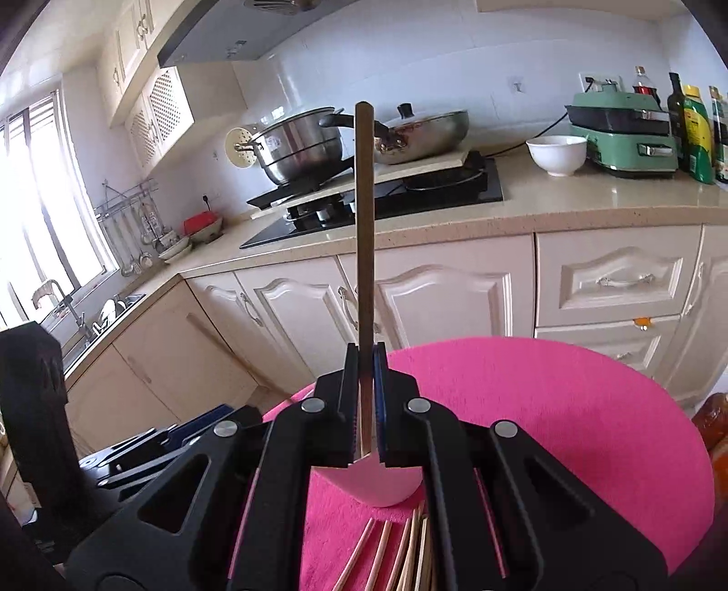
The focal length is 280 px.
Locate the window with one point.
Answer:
(27, 196)

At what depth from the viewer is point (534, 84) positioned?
24.76 inches

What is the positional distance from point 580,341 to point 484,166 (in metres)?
0.523

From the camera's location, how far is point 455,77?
0.731 m

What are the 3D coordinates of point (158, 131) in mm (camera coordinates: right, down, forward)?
(-1028, -737, 954)

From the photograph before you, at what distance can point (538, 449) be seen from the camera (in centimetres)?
5.3

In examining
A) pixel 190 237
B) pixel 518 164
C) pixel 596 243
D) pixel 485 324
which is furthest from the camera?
pixel 190 237

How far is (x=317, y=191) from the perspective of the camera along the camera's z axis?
28.56 inches

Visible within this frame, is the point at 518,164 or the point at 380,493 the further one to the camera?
the point at 518,164

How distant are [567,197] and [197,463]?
22.38 inches

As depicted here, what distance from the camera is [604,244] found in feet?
1.162

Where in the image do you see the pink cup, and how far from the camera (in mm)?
(378, 482), 162 mm

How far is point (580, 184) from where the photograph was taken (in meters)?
0.425

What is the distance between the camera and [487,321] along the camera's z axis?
0.554 m

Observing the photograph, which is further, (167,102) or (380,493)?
(167,102)

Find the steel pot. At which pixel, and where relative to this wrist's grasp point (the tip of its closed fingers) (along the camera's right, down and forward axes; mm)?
(303, 148), offset (-182, -419, 606)

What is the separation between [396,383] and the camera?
0.299 feet

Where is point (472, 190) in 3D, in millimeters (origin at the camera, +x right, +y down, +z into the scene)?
(232, -197, 558)

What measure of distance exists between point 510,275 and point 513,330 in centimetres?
14.3

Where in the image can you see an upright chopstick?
(364, 227)

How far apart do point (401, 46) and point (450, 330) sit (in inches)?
37.30
